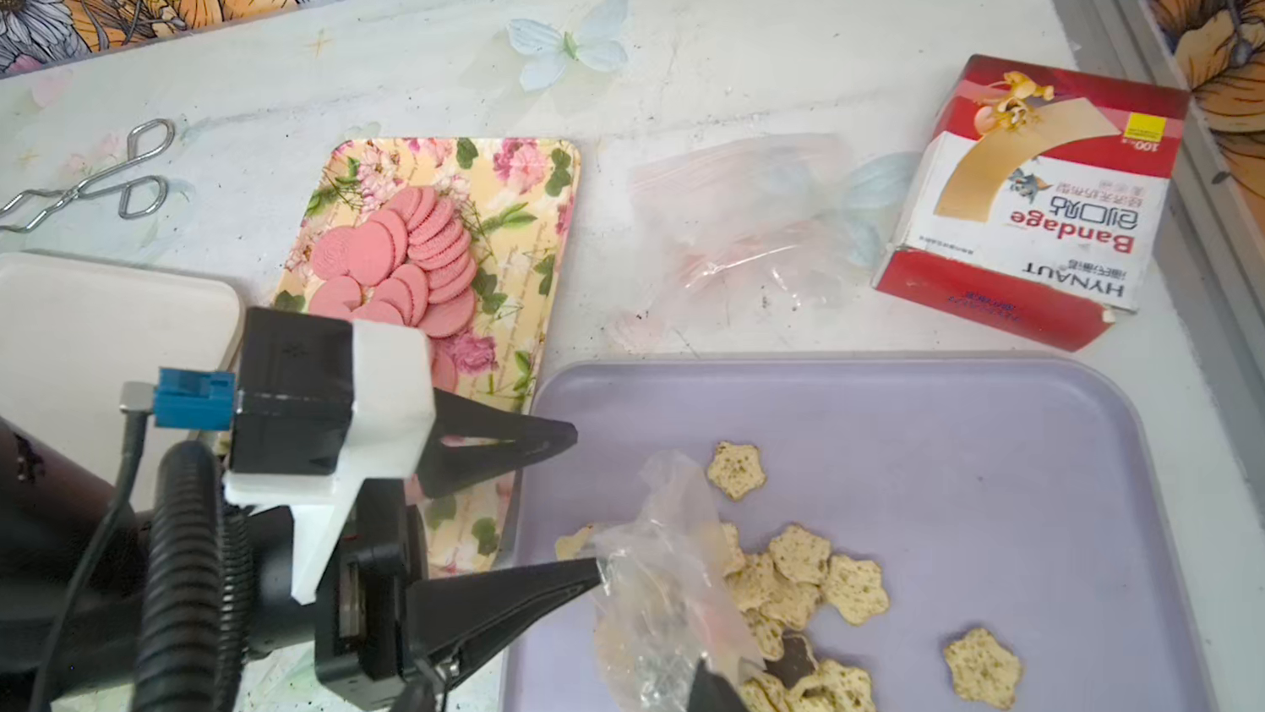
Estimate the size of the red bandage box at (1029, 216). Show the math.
Real span ≈ 14.0 cm
Endpoints: (995, 326), (1076, 72)
Span in the image = √((1076 - 995)² + (326 - 72)²) = 267 px
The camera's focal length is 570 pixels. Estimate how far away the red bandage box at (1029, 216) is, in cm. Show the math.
Depth = focal length · real span / span in the image = 570 · 14.0 / 267 = 29.9 cm
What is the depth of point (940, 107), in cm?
37.3
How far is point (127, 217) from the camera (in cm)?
49.8
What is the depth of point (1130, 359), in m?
0.299
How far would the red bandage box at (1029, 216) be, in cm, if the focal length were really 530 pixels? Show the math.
Depth = focal length · real span / span in the image = 530 · 14.0 / 267 = 27.8 cm
